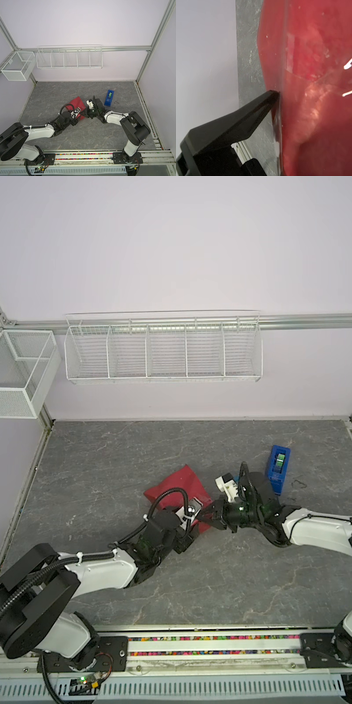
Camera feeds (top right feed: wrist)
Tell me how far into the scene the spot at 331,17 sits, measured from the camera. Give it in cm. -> 6.1
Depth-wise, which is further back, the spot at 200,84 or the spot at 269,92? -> spot at 200,84
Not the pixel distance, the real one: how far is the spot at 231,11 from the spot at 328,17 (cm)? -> 59.4
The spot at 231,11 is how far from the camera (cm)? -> 59.4
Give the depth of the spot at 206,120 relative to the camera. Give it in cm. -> 64.7
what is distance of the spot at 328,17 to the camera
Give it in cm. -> 6.1
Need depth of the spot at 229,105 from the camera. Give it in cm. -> 66.3
